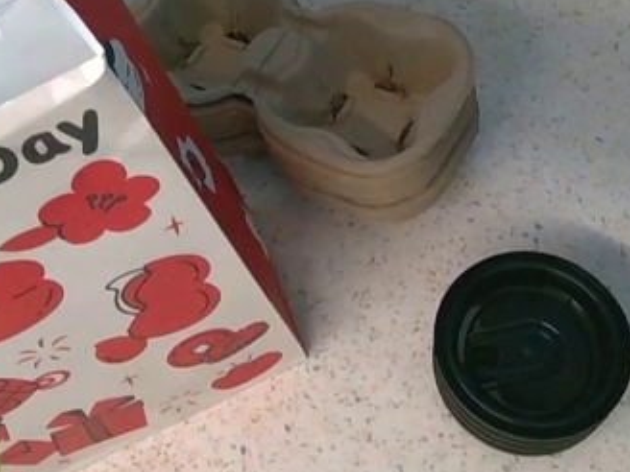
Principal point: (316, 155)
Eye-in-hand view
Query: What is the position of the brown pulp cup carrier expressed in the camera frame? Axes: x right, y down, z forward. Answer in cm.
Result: (2.3, -3.8, 44.2)
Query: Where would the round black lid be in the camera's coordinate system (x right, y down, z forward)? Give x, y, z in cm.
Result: (10.5, 9.0, 36.4)
